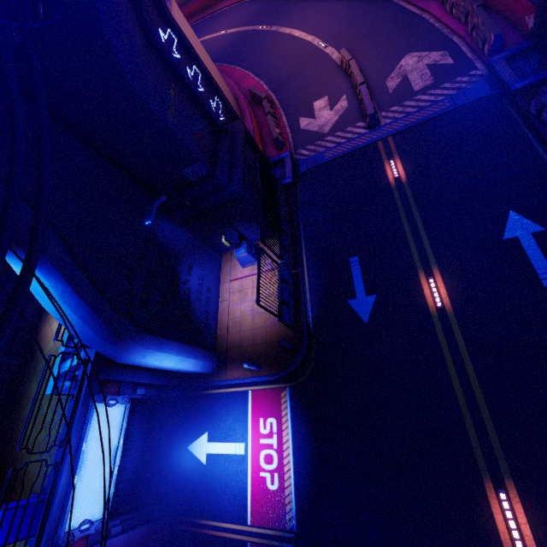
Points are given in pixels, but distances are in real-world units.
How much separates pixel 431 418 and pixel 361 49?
2072 centimetres

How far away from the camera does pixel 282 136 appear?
55.8ft

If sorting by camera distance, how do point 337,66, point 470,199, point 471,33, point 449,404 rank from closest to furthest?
point 449,404 → point 470,199 → point 471,33 → point 337,66

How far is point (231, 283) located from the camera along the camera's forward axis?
14281 millimetres

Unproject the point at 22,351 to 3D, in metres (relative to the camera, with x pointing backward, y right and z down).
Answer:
(-12.78, -11.72, 3.65)

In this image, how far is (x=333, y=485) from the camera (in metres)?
8.90

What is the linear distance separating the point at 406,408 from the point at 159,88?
13.3 meters

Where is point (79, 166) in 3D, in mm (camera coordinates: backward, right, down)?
(-9125, -6459, -3579)

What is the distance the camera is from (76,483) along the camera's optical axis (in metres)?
7.98

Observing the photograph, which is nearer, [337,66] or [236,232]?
[236,232]

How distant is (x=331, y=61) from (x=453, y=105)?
981cm

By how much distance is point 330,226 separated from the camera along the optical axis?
42.8 ft

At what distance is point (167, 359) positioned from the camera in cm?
1020

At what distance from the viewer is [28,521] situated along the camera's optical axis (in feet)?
25.6

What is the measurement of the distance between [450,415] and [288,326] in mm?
6146

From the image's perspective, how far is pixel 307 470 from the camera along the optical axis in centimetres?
941

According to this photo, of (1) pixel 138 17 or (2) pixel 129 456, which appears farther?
(2) pixel 129 456

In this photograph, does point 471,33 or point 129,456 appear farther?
point 471,33

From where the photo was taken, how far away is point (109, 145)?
383 inches

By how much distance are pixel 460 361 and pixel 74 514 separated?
40.5ft

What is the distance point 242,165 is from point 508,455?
13.1 m

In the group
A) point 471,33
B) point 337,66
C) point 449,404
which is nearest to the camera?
point 449,404

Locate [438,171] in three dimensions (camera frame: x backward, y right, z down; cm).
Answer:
(-1157, 700, -432)
